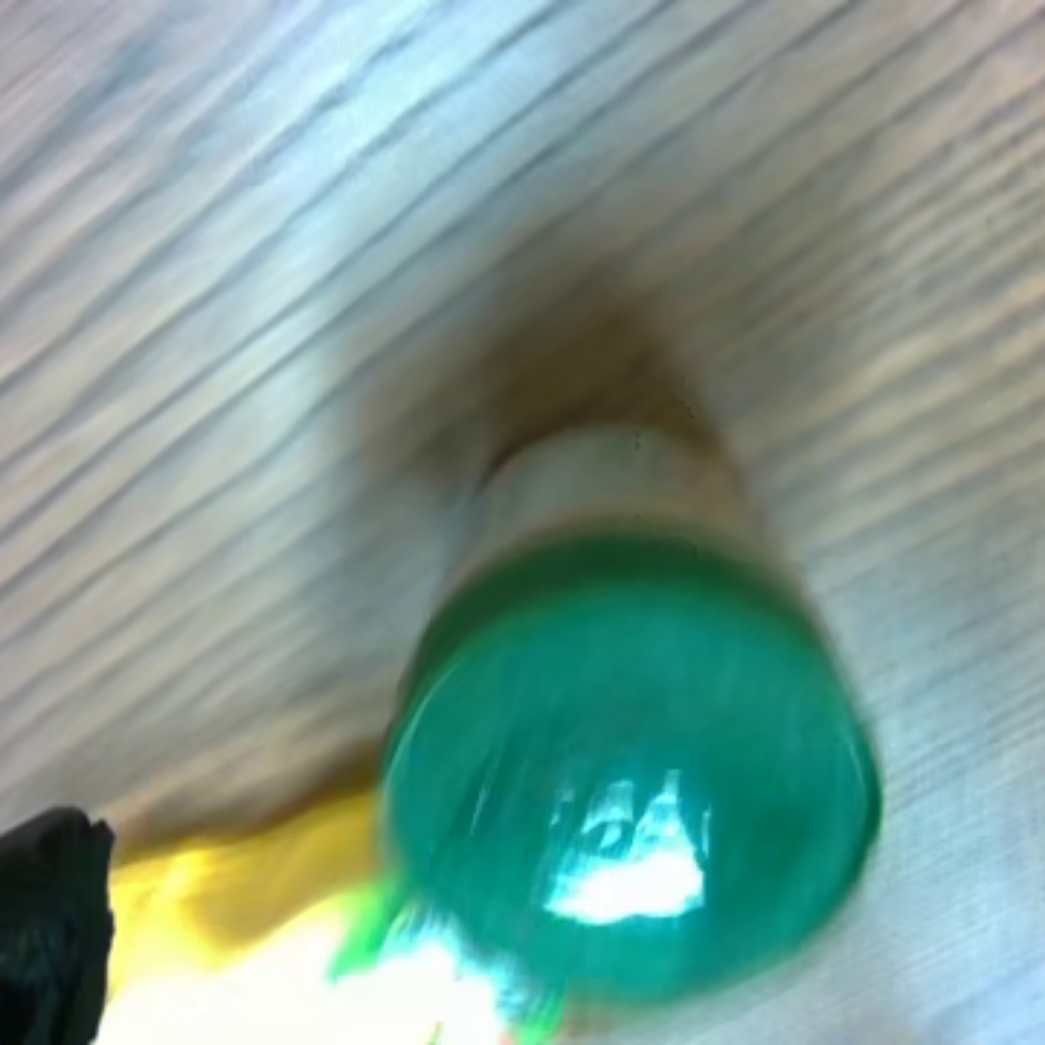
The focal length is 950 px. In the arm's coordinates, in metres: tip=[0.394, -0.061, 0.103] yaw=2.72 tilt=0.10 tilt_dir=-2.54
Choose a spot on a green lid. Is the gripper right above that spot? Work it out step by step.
Green lid: at (631, 782)
Spot straight below the gripper: (599, 775)
Offset right in the image ≈ 0.004 m
Offset up in the image ≈ -0.001 m
Image right, in the arm's axes = (cos(yaw), sin(yaw)) = (cos(2.72), sin(2.72)) = (-0.912, 0.409)
Image up, in the arm's axes = (-sin(yaw), cos(yaw)) = (-0.409, -0.912)
Move = offset right * image right + offset up * image up = 0.004 * (-0.912, 0.409) + (-0.001) * (-0.409, -0.912) = (-0.003, 0.003) m
Goal = tip + move = (0.394, -0.061) + (-0.003, 0.003) = (0.391, -0.058) m
Length of the move = sqrt((-0.003)^2 + 0.003^2) = 0.004 m
Lined up (within 0.02 m)? 0.004 < 0.02, so yes
